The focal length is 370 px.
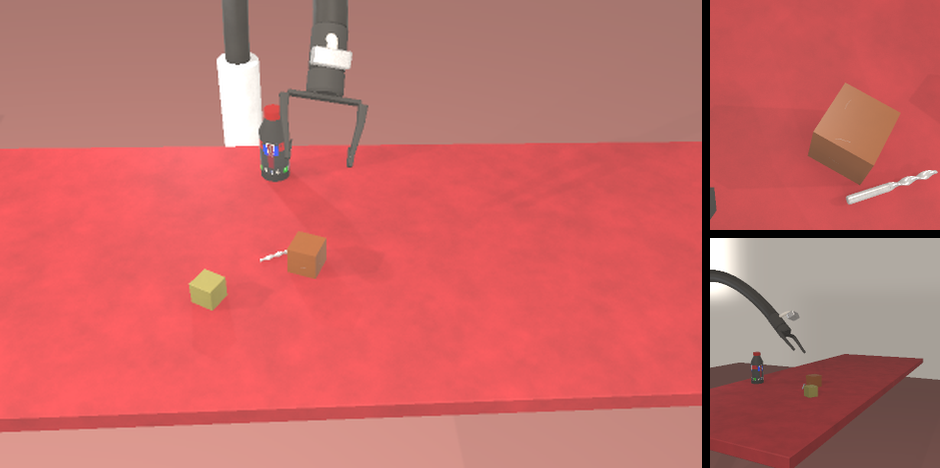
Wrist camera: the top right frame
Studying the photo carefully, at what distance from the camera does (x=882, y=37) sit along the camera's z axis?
340 mm

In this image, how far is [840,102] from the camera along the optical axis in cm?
25.4

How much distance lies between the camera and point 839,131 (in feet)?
0.801

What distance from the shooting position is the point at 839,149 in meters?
0.243

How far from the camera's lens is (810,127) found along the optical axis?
0.292 m

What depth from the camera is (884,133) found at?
247 mm
